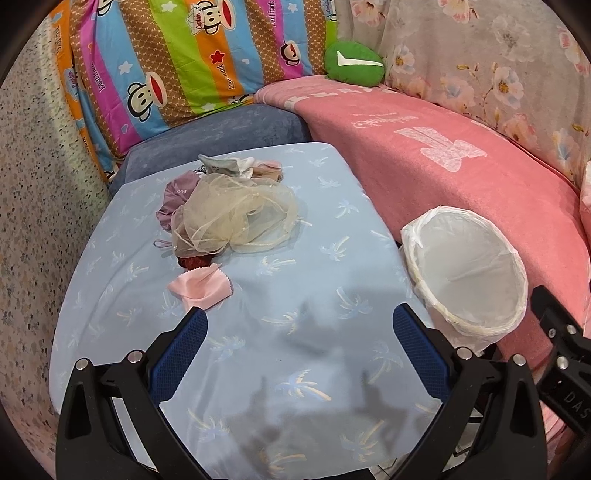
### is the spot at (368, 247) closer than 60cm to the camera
yes

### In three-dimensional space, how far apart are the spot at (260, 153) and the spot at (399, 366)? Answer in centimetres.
54.6

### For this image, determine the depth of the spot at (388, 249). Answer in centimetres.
32.6

